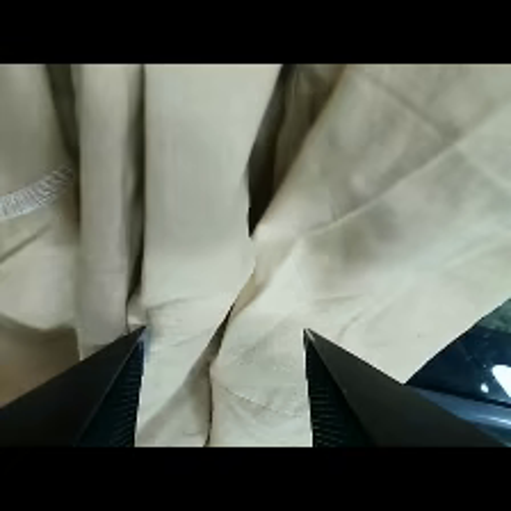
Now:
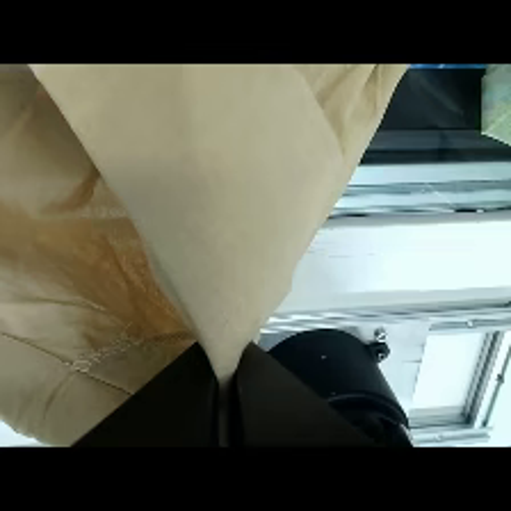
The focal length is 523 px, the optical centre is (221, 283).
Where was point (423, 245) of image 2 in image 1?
out of view
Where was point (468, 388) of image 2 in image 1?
out of view
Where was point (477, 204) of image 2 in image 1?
out of view
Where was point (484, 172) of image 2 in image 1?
out of view
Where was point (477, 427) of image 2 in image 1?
out of view
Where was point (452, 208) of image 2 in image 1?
out of view
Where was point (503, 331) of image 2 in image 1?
out of view
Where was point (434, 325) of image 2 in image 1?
out of view
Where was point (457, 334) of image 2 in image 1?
out of view
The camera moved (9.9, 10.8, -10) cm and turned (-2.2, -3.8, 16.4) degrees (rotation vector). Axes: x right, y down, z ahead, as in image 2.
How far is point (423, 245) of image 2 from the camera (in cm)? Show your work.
Same point in image 1: out of view, so can't triangulate
Depth ≈ 40.1 cm
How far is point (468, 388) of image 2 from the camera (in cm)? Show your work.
Same point in image 1: out of view, so can't triangulate
Depth ≈ 48.7 cm
